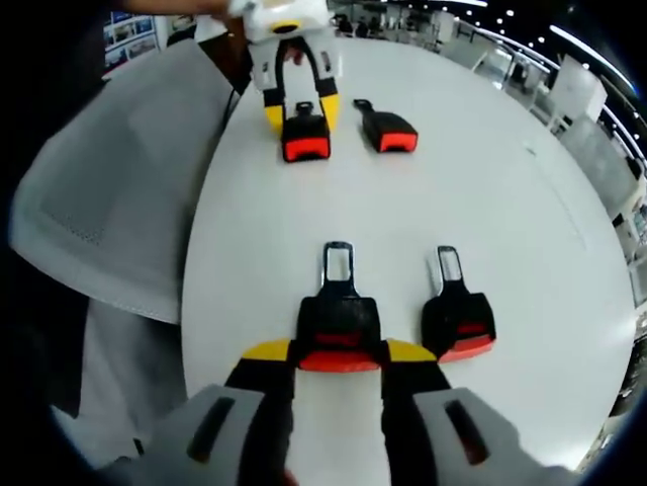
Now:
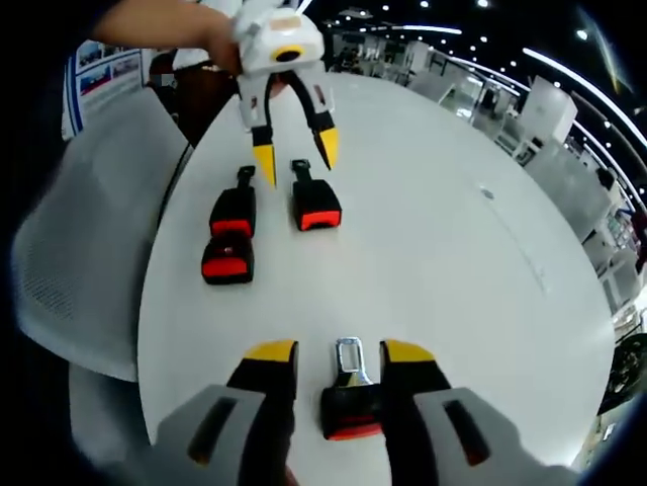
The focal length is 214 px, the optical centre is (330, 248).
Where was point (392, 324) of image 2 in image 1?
[476, 244]
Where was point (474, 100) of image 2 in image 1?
[504, 73]
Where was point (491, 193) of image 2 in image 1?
[533, 151]
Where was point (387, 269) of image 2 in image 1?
[463, 194]
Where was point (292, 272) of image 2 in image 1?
[375, 189]
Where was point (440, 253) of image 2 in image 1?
[502, 189]
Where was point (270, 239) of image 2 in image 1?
[346, 160]
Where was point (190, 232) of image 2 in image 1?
[252, 158]
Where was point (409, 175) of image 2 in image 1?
[462, 123]
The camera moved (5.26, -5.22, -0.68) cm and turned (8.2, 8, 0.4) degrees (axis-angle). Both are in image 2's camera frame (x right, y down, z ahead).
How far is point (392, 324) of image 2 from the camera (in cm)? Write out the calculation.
In image 1: (476, 244)
Lens distortion: too large to triangulate
Depth ≈ 18.9 cm
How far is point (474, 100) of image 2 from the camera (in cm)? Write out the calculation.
In image 1: (504, 73)
Lens distortion: too large to triangulate
Depth ≈ 318.2 cm
